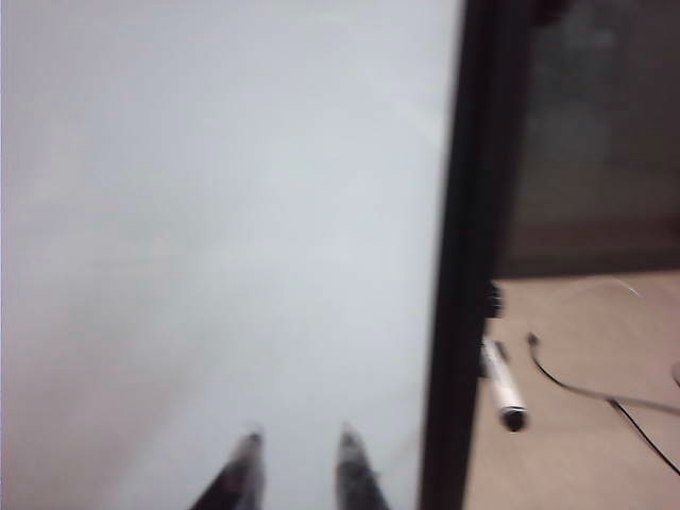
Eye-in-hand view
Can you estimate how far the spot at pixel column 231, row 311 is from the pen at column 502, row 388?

7.5 inches

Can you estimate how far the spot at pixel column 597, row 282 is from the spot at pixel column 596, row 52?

38.1 inches

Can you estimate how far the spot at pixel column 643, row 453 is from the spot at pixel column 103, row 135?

60.8 inches

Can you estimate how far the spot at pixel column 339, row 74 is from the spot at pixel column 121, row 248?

6.9 inches

